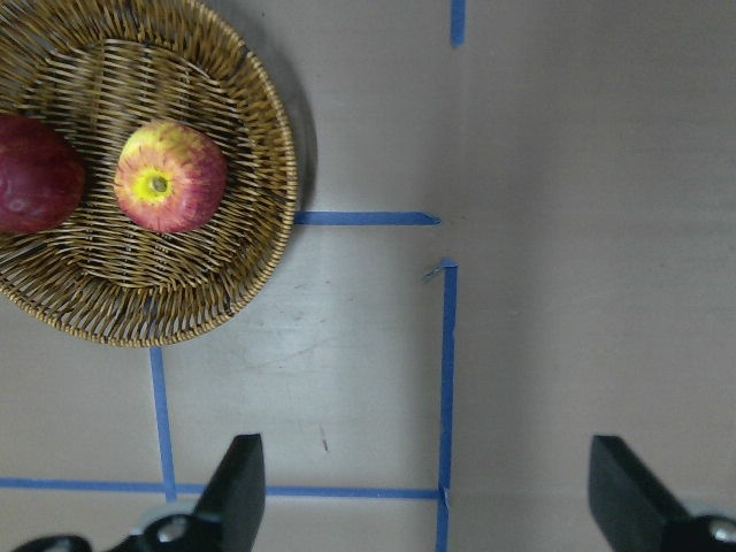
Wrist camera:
Operator: Does the spot at (167, 444) appear closer to the camera than the spot at (239, 64) in this picture?
Robot: no
Operator: Is the gap between the camera and the spot at (319, 392) smaller than 60 cm?
Robot: yes
Operator: Length of the straight line joining the spot at (167, 444) and the spot at (31, 109), in cm? Round it.
Robot: 27
Operator: Estimate the camera's range to the spot at (27, 315). [cm] Round it.
Robot: 41
Operator: What's the z-distance of the spot at (31, 109) from the camera, in cm? Round it.
Robot: 36
Operator: Would the spot at (487, 273) be more than 20 cm from the camera in this shot?
Robot: yes
